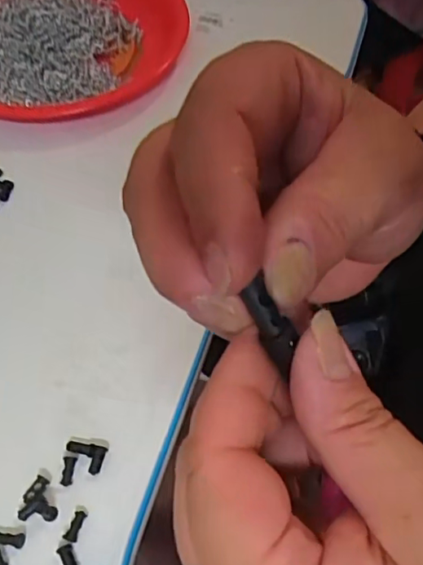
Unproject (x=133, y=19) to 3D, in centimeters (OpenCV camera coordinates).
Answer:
(-7.0, -24.0, 57.0)

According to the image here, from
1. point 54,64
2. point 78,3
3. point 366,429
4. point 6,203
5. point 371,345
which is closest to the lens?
point 366,429

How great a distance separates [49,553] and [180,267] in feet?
0.743

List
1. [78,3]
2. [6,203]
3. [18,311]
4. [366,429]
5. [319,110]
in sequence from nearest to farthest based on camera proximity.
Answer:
[366,429] < [319,110] < [18,311] < [6,203] < [78,3]

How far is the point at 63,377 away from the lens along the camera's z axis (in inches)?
14.03

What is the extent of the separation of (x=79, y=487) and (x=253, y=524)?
9.02 inches

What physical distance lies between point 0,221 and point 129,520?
0.832ft

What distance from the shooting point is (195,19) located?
1.864 ft

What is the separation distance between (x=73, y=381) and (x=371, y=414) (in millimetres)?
266

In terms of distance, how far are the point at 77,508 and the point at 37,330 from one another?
0.130 meters

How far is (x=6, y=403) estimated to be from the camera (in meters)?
0.349

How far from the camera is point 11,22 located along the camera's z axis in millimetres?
553

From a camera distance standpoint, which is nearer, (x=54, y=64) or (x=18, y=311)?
(x=18, y=311)

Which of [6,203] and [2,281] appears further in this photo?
[6,203]

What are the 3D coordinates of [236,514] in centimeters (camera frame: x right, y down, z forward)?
(0.5, 4.8, 10.7)

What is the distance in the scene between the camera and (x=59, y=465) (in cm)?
31.2

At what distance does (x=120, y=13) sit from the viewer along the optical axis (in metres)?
0.571

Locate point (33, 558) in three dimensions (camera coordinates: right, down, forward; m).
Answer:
(-0.096, 0.149, 0.286)

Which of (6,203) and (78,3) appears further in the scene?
(78,3)

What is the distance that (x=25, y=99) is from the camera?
0.490 m

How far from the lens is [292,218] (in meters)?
0.135

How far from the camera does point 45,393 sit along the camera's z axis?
1.147 feet

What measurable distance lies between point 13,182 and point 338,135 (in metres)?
0.359
